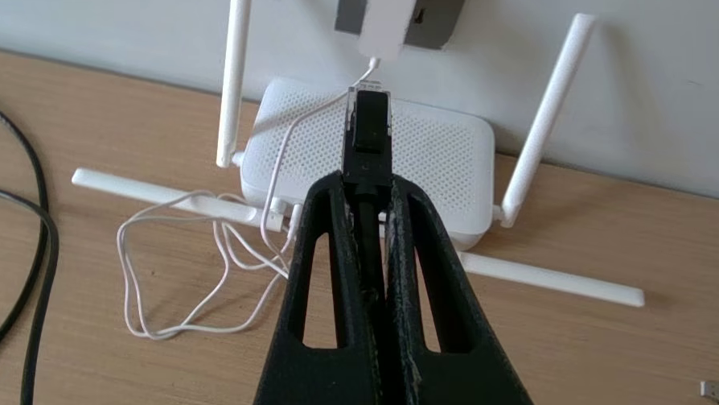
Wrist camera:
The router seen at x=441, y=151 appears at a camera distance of 425 mm.
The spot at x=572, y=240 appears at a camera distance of 448 mm.
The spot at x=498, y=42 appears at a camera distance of 384 mm.
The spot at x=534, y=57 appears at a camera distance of 393 mm.
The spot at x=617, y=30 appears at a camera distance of 366 mm.
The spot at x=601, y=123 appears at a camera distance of 446 mm.
